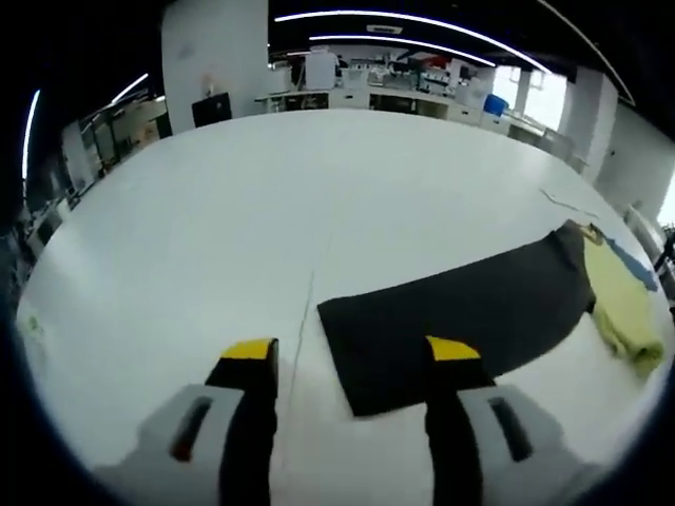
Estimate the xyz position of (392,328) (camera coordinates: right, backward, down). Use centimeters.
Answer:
(3.2, -14.9, 5.8)

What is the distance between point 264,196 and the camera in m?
0.282

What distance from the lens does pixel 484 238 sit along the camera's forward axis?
0.225 meters

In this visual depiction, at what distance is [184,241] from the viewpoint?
0.707ft

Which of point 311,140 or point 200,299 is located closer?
point 200,299

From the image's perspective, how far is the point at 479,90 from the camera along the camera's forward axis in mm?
1640

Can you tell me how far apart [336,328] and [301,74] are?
2.411m

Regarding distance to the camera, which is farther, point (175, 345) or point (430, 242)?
point (430, 242)

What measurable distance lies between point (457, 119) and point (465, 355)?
2.450 meters

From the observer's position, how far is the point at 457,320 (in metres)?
0.151

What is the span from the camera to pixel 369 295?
6.64 inches

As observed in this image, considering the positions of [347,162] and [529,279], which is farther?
[347,162]

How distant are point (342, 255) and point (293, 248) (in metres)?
0.048

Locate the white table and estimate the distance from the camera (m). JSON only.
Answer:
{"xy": [211, 211], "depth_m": 0.260}

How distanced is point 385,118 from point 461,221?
59.0 centimetres

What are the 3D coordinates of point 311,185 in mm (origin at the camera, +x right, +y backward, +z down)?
(-51, -300, -87)

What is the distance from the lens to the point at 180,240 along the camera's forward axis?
0.217m

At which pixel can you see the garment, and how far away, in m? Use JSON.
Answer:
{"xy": [464, 316], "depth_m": 0.153}

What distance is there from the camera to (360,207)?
0.857 feet
